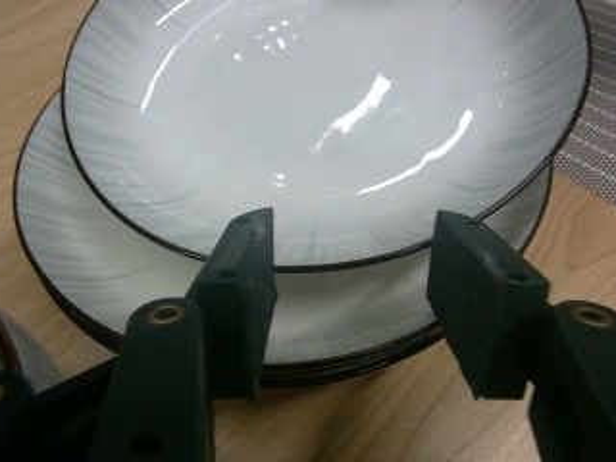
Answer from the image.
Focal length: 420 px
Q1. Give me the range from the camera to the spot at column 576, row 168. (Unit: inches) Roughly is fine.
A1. The camera is 7 in from the spot at column 576, row 168.

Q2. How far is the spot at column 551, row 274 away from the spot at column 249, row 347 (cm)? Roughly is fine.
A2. That's roughly 12 cm.

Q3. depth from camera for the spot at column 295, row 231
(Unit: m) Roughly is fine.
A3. 0.15 m, roughly.

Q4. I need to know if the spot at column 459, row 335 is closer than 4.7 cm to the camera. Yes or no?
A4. no

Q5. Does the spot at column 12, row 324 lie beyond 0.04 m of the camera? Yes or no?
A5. yes

